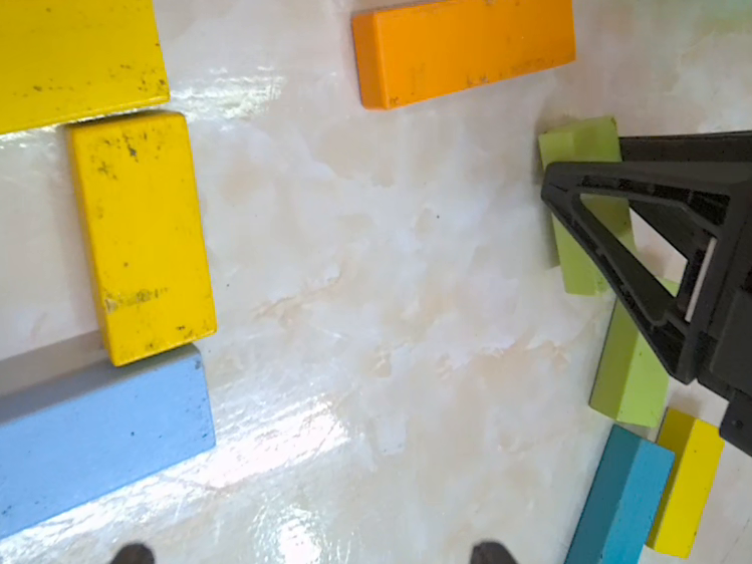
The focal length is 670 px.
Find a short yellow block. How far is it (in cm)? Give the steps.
Pixel: (132, 152)
Edges: (125, 116), (162, 350)
Span in pixels = sqrt((162 - 125)^2 + (350 - 116)^2) = 237 px
Actual span ≈ 5.9 cm
Distance from the camera = focal length * actual span / span in pixels = 670 * 5.9 / 237 = 16.7 cm
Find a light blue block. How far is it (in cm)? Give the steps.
Pixel: (64, 441)
Edges: (69, 374), (113, 490)
Span in pixels = sqrt((113 - 69)^2 + (490 - 374)^2) = 124 px
Actual span ≈ 3.1 cm
Distance from the camera = focal length * actual span / span in pixels = 670 * 3.1 / 124 = 16.8 cm
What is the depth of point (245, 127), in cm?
20.3
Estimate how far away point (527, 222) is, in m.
0.26
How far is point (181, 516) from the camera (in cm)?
20.7
